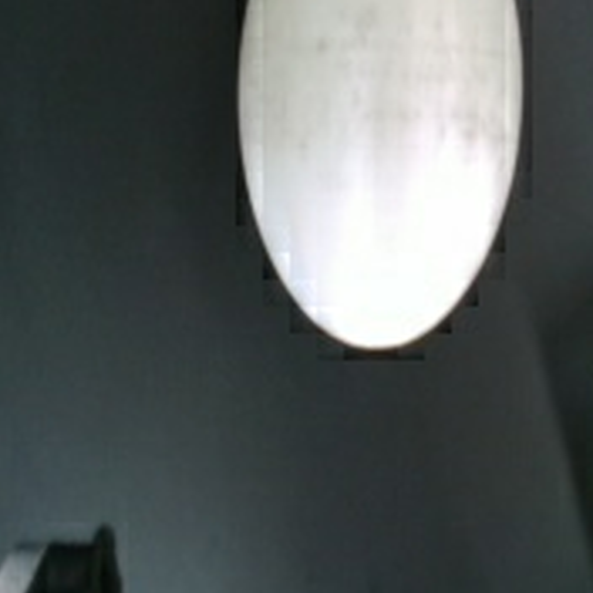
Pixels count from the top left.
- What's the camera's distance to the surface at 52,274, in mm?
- Approximately 152 mm.
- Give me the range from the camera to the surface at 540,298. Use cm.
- It's about 15.9 cm away.
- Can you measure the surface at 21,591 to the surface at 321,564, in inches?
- About 4.3 in.
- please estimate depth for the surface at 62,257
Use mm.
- Looks like 151 mm.
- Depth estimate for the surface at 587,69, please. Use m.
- Maybe 0.149 m.
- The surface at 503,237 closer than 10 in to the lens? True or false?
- true
